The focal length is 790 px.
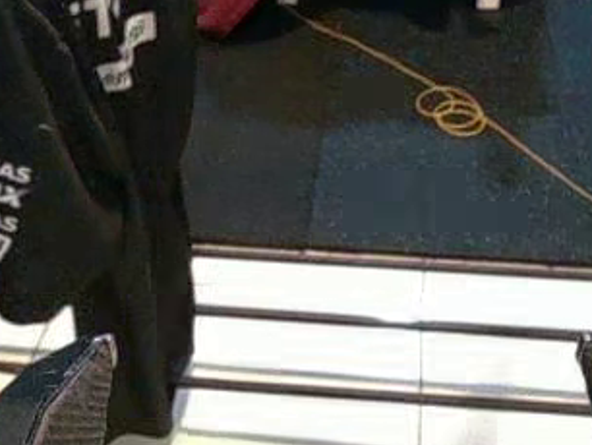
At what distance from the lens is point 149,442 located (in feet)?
3.345

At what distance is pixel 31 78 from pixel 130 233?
183 mm

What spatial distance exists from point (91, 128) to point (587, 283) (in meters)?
0.887

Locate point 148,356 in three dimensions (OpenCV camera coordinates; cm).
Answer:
(-14.2, 12.9, 75.0)

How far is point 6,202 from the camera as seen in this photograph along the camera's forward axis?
512 mm

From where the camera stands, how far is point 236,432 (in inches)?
40.35

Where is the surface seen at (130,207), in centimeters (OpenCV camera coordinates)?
(-13.4, -1.2, 64.0)

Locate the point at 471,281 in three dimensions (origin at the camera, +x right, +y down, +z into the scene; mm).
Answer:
(269, 90, 1211)

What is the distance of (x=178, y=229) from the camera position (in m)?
0.782

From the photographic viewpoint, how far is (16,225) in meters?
0.519

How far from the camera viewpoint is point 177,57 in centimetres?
65.7

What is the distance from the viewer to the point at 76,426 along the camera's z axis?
0.309 feet

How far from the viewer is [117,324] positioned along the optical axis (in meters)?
0.699

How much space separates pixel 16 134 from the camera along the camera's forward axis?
0.499 metres
